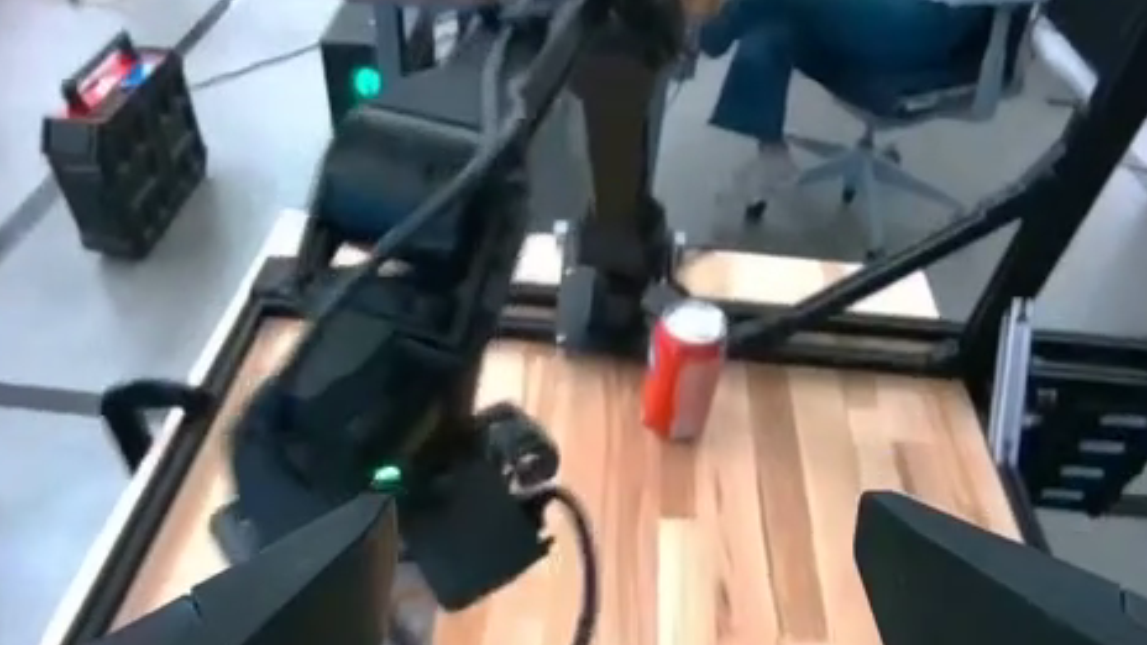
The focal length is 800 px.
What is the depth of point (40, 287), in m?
2.145
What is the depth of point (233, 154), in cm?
266.0
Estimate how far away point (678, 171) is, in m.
2.640
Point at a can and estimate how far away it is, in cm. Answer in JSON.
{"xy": [690, 327], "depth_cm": 67.2}
